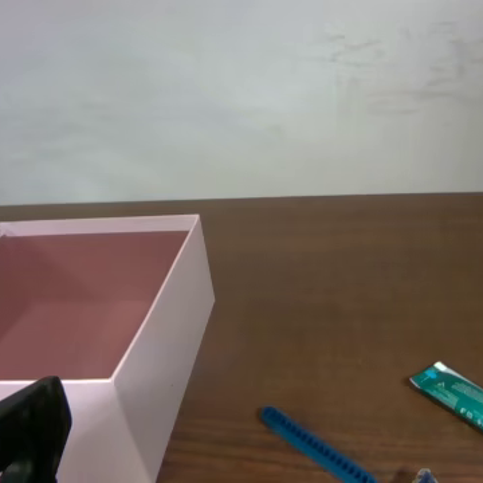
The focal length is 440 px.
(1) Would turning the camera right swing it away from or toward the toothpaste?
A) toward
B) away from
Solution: A
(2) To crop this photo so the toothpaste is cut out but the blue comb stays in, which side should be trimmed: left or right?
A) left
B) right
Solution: B
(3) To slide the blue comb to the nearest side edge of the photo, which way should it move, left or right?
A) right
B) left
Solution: A
